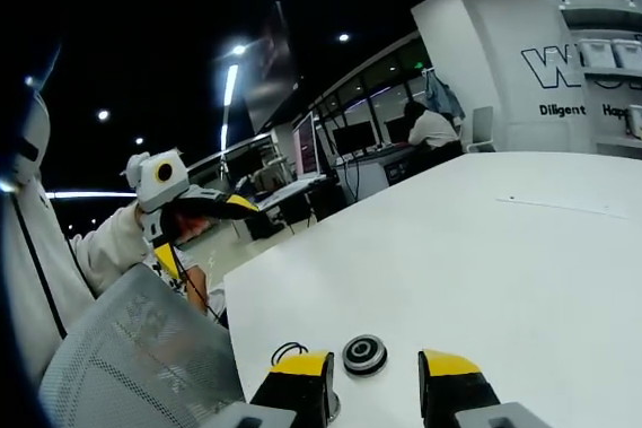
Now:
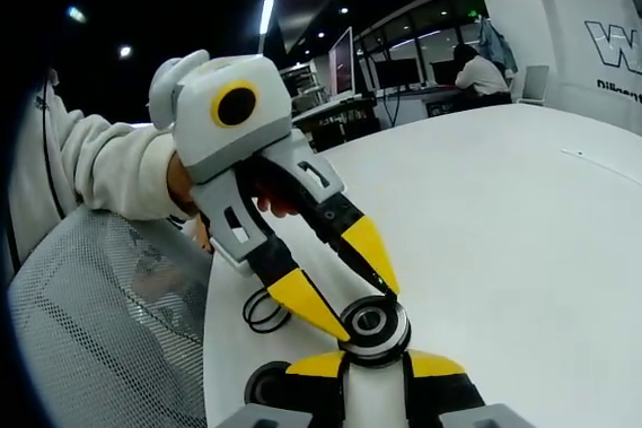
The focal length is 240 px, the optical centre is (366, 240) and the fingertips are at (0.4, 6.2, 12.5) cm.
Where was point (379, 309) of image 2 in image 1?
[366, 342]
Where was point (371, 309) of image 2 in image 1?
[362, 343]
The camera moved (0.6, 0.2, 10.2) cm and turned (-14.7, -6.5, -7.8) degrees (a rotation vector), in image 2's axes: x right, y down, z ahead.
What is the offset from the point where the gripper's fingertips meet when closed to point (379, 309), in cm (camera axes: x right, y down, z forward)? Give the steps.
Same point in image 1: (366, 342)
Lens distortion: too large to triangulate
Estimated depth ~ 13.2 cm
Right of the camera = (x - centre x) * depth / focal length = (379 - 366) * 13.2 / 240 = 0.7 cm
Down from the camera = (y - centre y) * depth / focal length = (309 - 240) * 13.2 / 240 = 3.8 cm
From the fingertips = (right, down, depth) - fingertips = (0.7, 3.8, 13.2) - (0.4, 6.2, 12.5) = (0.3, -2.4, 0.7) cm
Is that point where the fingertips would close? no
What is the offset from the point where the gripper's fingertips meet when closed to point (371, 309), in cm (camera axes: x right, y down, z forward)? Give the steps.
Same point in image 1: (362, 343)
Lens distortion: too large to triangulate
Estimated depth ~ 13.3 cm
Right of the camera = (x - centre x) * depth / focal length = (371 - 366) * 13.3 / 240 = 0.3 cm
Down from the camera = (y - centre y) * depth / focal length = (309 - 240) * 13.3 / 240 = 3.8 cm
From the fingertips = (right, down, depth) - fingertips = (0.3, 3.8, 13.3) - (0.4, 6.2, 12.5) = (-0.1, -2.4, 0.8) cm
Is that point where the fingertips would close? no
